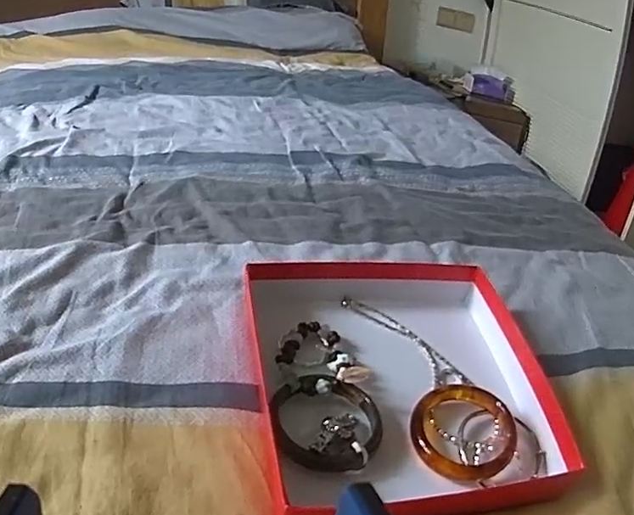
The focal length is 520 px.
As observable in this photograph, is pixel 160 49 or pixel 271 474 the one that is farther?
pixel 160 49

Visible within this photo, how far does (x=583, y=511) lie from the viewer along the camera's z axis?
290 millimetres

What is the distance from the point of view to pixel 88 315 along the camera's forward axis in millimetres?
378

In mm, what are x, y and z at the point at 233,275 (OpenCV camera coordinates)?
(-72, 15, 447)

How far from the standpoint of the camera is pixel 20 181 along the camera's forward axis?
577 millimetres

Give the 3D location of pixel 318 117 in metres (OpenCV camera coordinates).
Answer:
(0.011, -0.254, 0.928)

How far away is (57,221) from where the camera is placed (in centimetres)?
49.8

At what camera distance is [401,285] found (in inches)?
17.21

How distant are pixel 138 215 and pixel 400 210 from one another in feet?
0.98

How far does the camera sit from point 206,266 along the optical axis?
456 millimetres

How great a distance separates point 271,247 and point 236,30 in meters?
1.23

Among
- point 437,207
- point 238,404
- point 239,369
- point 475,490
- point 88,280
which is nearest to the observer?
point 475,490

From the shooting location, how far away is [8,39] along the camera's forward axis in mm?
1247

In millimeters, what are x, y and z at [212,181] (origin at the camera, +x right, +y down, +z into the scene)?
(-122, -94, 618)

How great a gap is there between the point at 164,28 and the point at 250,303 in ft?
4.40

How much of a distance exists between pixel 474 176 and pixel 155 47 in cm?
96.3

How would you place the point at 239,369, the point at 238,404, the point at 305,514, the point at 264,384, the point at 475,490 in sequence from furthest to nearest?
the point at 239,369
the point at 238,404
the point at 264,384
the point at 475,490
the point at 305,514

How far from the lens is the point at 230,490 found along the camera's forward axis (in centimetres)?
27.3

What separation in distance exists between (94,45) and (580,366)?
4.513 ft

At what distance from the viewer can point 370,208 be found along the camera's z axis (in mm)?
608

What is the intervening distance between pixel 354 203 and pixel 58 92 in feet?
2.36
